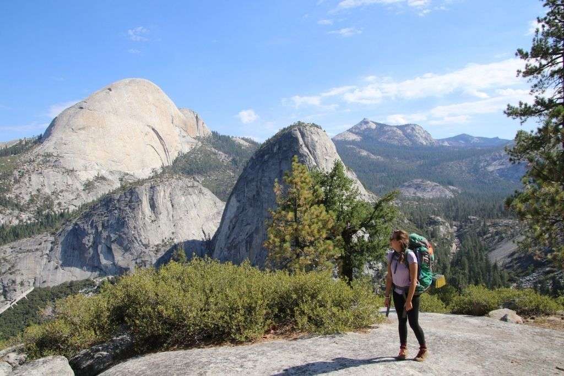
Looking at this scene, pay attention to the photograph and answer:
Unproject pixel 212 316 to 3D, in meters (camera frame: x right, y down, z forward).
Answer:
(-1.85, 3.41, 9.38)

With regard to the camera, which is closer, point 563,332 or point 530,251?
point 563,332

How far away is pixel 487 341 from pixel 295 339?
15.7 feet

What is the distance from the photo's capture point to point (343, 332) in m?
9.34

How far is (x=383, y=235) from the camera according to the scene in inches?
807

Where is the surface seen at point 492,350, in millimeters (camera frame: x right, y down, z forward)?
(4777, 3707, 8023)

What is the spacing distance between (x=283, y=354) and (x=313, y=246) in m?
10.4

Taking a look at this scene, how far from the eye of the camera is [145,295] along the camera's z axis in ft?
34.8

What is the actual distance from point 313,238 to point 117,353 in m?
10.5

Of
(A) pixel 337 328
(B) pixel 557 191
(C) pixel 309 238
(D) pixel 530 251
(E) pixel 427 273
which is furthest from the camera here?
(C) pixel 309 238

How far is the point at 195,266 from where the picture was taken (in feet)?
42.9

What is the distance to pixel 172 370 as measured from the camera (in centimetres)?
761

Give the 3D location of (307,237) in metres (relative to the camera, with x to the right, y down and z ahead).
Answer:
(1.28, 2.53, 18.02)

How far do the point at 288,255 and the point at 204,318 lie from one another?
9.21 metres

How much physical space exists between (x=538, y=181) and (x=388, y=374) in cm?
948

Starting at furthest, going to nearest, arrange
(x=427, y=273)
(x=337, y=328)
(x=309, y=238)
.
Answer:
(x=309, y=238)
(x=337, y=328)
(x=427, y=273)

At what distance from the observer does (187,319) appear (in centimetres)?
955

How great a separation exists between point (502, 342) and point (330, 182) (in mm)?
13025

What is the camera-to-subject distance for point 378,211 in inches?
802

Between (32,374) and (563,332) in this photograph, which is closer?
(32,374)

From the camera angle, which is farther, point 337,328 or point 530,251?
point 530,251

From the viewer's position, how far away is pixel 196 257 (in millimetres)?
13852

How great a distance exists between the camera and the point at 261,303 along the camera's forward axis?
9.59 m
